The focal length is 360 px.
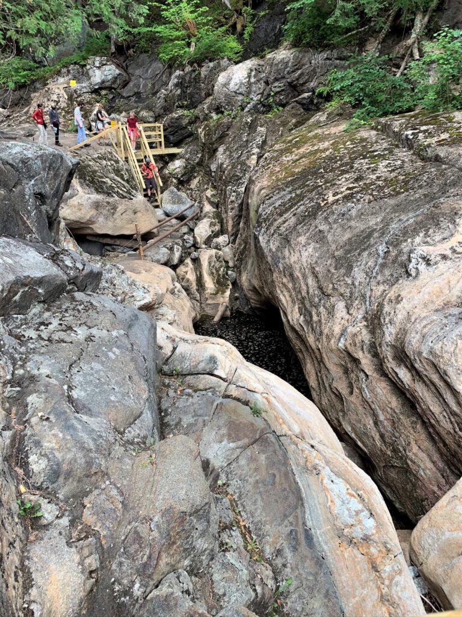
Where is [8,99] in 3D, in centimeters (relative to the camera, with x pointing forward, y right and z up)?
(2362, -1448, 1354)

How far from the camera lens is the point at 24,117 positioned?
840 inches

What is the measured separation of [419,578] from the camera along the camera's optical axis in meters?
5.32

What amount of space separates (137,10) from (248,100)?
6263mm

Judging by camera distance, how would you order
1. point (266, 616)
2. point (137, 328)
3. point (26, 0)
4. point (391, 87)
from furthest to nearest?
1. point (391, 87)
2. point (26, 0)
3. point (137, 328)
4. point (266, 616)

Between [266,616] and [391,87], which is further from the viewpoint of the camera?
[391,87]

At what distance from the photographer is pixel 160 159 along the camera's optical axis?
19.8 metres

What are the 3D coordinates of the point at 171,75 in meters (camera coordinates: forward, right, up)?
(21.41, -3.49, 13.72)

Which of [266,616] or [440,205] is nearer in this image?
[266,616]

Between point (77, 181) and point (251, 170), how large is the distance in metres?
7.10

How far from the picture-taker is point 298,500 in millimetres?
4770

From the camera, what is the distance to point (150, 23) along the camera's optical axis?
78.7 feet

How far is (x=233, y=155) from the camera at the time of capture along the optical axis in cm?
1689

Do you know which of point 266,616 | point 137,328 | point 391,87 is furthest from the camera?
point 391,87

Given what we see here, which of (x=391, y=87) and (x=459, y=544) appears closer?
(x=459, y=544)

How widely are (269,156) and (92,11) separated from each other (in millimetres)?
7012

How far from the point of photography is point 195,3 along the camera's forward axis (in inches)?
866

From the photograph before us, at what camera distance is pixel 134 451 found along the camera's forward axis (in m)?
4.40

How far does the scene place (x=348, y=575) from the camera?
14.0ft

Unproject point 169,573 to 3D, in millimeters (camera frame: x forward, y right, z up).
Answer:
(3574, -606, -2598)

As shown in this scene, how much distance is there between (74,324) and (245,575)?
13.2 feet

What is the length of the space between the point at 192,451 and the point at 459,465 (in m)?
4.32

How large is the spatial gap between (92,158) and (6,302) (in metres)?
12.7
